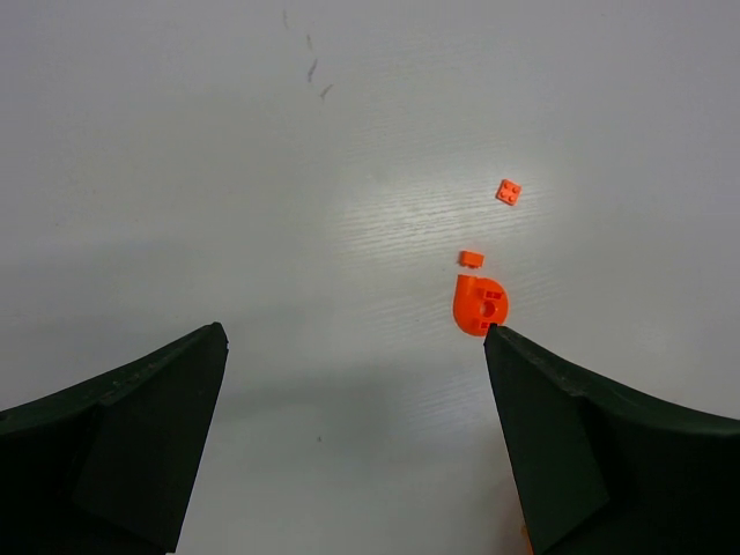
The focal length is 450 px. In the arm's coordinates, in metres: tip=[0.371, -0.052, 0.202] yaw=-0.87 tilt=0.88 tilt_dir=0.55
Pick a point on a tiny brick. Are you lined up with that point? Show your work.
Tiny brick: pixel (471, 258)
Where the gripper would land, going straight down: (316, 301)
Offset right in the picture ≈ 0.121 m
Offset up in the picture ≈ 0.033 m
Picture right, in the arm's axes = (cos(yaw), sin(yaw)) = (cos(-0.87), sin(-0.87)) = (0.645, -0.764)
Picture up, in the arm's axes = (-sin(yaw), cos(yaw)) = (0.764, 0.645)
Move = offset right × picture right + offset up × picture up = 0.121 × (0.645, -0.764) + 0.033 × (0.764, 0.645) = (0.103, -0.071) m
Goal = tip + move = (0.371, -0.052) + (0.103, -0.071) = (0.474, -0.123) m
Length of the move = √(0.103² + (-0.071)²) = 0.125 m
Lined up (within 0.02 m)? 0.125 ≥ 0.02, so no
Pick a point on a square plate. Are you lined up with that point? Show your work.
Square plate: pixel (508, 192)
Where the gripper would land, going straight down: (316, 301)
Offset right in the picture ≈ 0.153 m
Offset up in the picture ≈ 0.085 m
Picture right, in the arm's axes = (cos(yaw), sin(yaw)) = (cos(-0.87), sin(-0.87)) = (0.645, -0.764)
Picture up, in the arm's axes = (-sin(yaw), cos(yaw)) = (0.764, 0.645)
Move = offset right × picture right + offset up × picture up = 0.153 × (0.645, -0.764) + 0.085 × (0.764, 0.645) = (0.164, -0.062) m
Goal = tip + move = (0.371, -0.052) + (0.164, -0.062) = (0.535, -0.114) m
Length of the move = √(0.164² + (-0.062)²) = 0.175 m
Lined up (within 0.02 m)? 0.175 ≥ 0.02, so no
